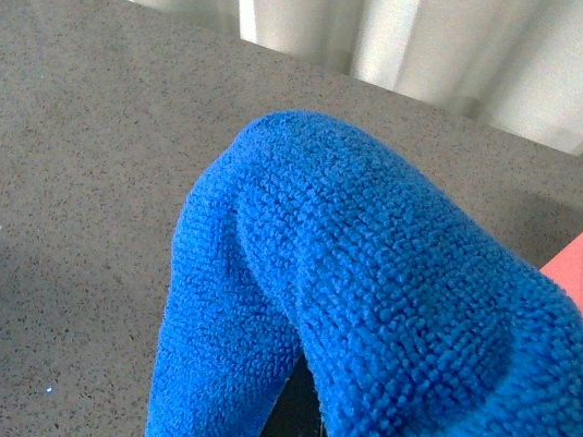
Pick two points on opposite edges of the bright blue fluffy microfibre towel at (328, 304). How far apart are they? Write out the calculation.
True size ≈ 8.8 cm
Edges: (165, 305), (573, 304)
Size in pixels = sqrt((573 - 165)^2 + (305 - 304)^2) = 408 px
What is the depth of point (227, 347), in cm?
9.9
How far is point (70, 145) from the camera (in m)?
0.40
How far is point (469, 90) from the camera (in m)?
0.46
